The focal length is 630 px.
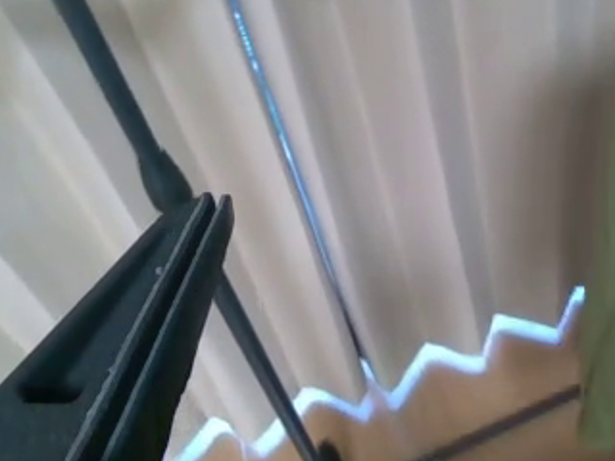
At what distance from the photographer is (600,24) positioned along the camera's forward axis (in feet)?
2.497

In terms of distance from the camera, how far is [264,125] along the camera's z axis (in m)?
0.762

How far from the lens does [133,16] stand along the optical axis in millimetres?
664

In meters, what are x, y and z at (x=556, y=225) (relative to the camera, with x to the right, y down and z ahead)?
(0.410, -0.008, 0.986)

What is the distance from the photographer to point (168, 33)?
0.676m

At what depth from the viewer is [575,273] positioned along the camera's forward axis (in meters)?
1.078

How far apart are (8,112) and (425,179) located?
50.1 centimetres

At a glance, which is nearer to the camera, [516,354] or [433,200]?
[433,200]

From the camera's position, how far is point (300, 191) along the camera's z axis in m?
0.821

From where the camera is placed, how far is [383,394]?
3.915 ft

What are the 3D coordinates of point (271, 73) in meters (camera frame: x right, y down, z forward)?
(-0.037, -0.176, 0.721)

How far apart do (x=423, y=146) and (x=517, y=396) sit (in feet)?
1.994

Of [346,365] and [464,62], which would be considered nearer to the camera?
[464,62]

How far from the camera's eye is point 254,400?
1.147 metres

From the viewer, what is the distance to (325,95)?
763 millimetres

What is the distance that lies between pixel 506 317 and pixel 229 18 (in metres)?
0.774

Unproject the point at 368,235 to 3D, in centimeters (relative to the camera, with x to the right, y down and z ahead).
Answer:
(9.0, 0.7, 91.6)

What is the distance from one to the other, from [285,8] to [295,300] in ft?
1.486

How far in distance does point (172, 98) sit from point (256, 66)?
102mm

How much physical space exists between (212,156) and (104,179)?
0.411 feet

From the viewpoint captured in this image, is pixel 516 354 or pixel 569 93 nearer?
pixel 569 93
